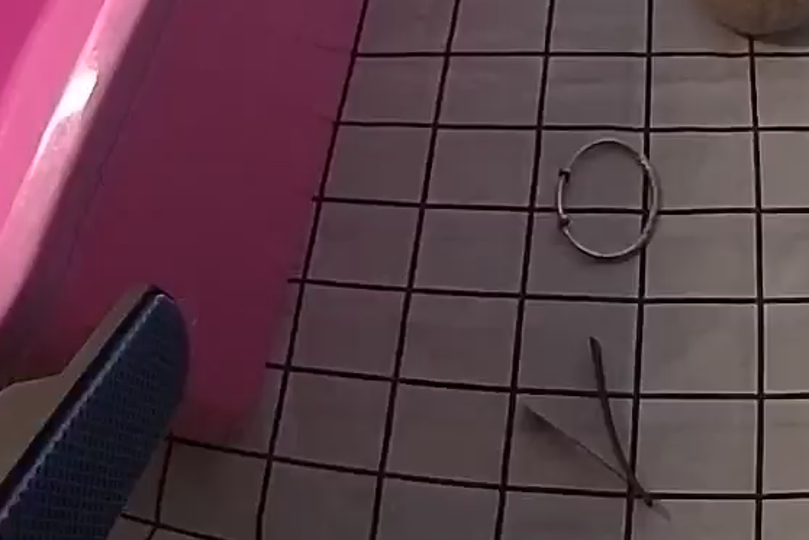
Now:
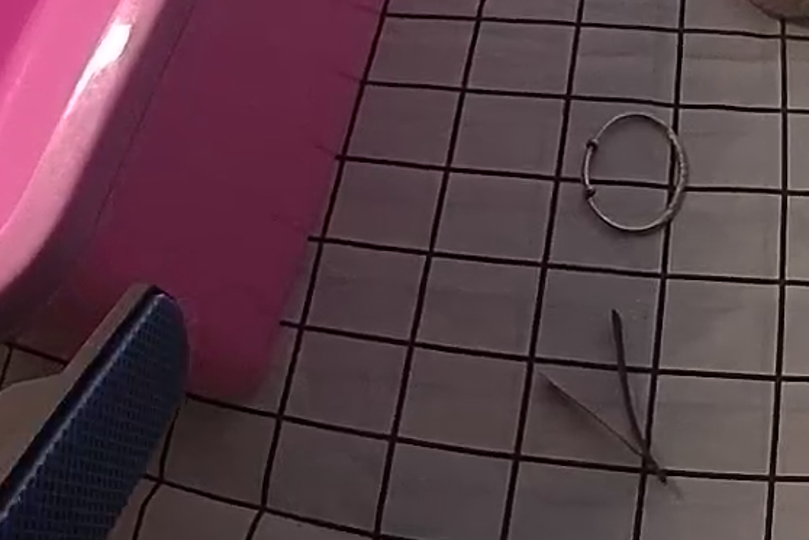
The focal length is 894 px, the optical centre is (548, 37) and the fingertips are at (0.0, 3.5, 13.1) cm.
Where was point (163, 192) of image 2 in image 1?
[136, 239]
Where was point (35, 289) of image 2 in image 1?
[16, 337]
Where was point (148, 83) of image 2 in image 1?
[112, 126]
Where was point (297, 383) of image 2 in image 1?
[286, 424]
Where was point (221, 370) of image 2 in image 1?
[210, 413]
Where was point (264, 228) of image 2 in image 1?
[246, 269]
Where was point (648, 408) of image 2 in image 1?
[631, 433]
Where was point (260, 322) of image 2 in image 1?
[246, 364]
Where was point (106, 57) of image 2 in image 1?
[73, 103]
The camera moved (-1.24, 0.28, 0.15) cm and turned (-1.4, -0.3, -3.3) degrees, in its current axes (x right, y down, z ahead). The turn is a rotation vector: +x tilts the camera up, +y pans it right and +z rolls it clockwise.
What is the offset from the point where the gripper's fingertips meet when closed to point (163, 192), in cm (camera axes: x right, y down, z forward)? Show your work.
Same point in image 1: (136, 239)
Lens distortion: too large to triangulate
Depth by eye ≈ 22.4 cm
Right of the camera ≈ -10.5 cm
Down from the camera ≈ 4.2 cm
Offset = (right, down, depth) - fingertips = (-10.5, 4.2, 22.4) - (0.0, 3.5, 13.1) = (-10.5, 0.7, 9.3) cm
Between the fingers? no
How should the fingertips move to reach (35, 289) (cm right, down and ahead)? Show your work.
Same point in image 1: (16, 337)
Lens distortion: too large to triangulate
Depth by eye ≈ 15.6 cm
Right of the camera ≈ -10.5 cm
Down from the camera ≈ 5.2 cm
Offset = (right, down, depth) - fingertips = (-10.5, 5.2, 15.6) - (0.0, 3.5, 13.1) = (-10.5, 1.7, 2.5) cm
Between the fingers? no
